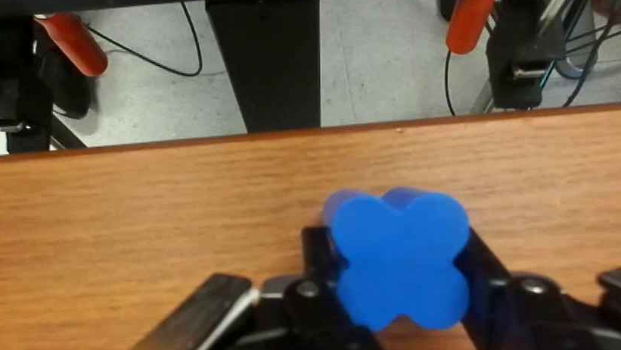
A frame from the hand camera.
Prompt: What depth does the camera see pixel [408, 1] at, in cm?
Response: 112.1

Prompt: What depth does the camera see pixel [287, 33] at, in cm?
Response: 30.6

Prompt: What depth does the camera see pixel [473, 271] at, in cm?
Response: 15.2

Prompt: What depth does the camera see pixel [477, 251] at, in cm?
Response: 15.2

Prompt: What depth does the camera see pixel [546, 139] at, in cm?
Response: 21.7

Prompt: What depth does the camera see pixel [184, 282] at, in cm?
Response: 20.2

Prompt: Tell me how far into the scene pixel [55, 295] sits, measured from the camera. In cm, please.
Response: 20.1

